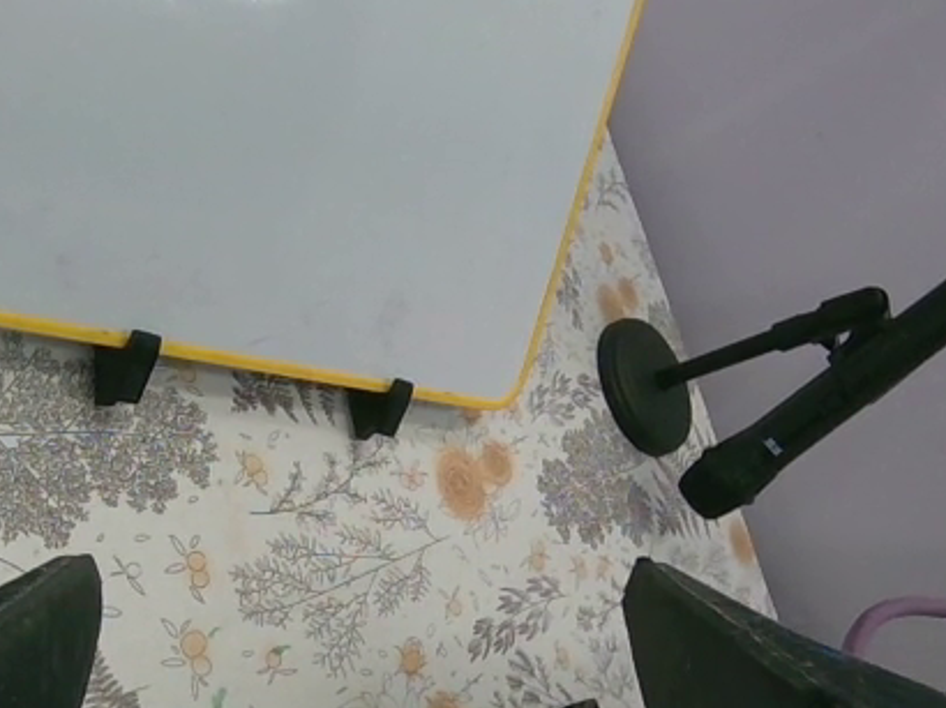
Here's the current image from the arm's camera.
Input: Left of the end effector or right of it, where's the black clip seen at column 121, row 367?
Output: left
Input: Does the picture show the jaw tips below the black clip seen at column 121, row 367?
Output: yes
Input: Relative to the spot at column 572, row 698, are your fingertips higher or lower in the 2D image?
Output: higher
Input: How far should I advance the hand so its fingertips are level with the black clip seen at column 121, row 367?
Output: around 7.5 inches
